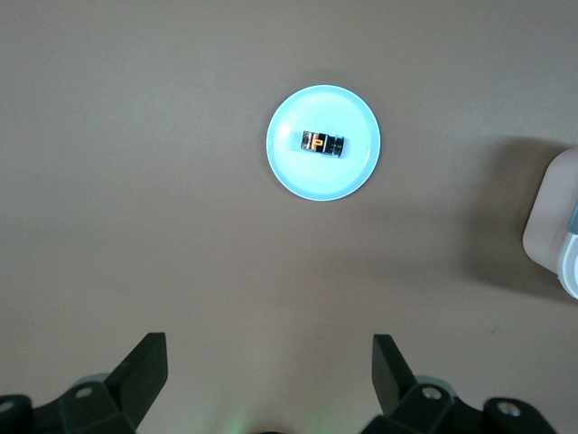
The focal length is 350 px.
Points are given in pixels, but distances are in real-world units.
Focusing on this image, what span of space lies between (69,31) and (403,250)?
26.71 inches

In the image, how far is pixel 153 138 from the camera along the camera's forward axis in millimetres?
606

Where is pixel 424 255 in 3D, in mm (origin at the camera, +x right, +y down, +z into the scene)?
(233, 60, 612)

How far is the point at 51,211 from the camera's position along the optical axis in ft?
2.10

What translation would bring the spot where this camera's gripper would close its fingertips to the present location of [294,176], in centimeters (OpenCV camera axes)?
(1.5, -13.7, 43.1)

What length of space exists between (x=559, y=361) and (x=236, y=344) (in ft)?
1.95

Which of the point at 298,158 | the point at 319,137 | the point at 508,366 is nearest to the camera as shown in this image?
the point at 319,137

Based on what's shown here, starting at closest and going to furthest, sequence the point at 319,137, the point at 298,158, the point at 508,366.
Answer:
the point at 319,137 → the point at 298,158 → the point at 508,366

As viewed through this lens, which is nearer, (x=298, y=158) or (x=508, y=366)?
(x=298, y=158)

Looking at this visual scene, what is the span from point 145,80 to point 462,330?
27.93 inches

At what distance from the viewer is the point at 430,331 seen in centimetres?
63.6

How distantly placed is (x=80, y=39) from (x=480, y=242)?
0.76m

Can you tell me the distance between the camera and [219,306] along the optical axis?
65.3 centimetres

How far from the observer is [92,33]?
0.58 meters

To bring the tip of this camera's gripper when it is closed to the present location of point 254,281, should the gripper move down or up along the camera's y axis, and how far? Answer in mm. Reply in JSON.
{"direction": "down", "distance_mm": 49}

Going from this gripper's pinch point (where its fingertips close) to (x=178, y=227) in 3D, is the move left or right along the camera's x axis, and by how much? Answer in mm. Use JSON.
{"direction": "left", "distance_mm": 194}

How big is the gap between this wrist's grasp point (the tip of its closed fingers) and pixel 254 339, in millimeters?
526

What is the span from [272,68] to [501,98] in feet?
1.23

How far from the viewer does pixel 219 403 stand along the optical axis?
2.264 feet

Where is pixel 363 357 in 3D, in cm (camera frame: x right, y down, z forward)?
(13.4, 25.6, 65.3)

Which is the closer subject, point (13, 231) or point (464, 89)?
point (464, 89)

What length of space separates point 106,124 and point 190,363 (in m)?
0.47

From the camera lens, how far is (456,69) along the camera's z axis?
55.5cm

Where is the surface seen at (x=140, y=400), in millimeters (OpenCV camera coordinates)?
(-55, 65, 126)

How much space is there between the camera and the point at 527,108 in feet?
1.83

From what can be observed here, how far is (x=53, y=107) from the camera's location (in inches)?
23.88
